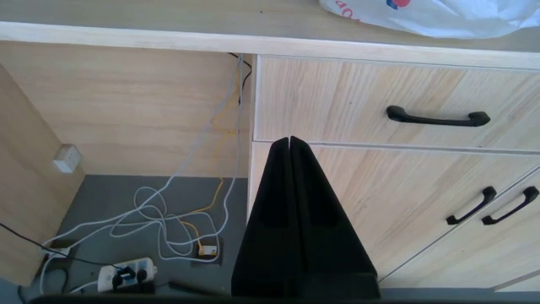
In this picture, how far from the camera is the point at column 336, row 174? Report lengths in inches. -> The camera is 16.5 inches from the point at column 336, row 174.
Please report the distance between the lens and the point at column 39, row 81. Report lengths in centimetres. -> That's 81.9 centimetres.
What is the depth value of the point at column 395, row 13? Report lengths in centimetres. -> Roughly 26.2 centimetres.
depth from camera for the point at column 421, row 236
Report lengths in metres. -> About 0.616 metres.
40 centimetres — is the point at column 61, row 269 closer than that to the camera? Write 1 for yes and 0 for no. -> 0
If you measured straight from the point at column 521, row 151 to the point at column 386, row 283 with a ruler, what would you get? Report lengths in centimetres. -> Approximately 64.9 centimetres.
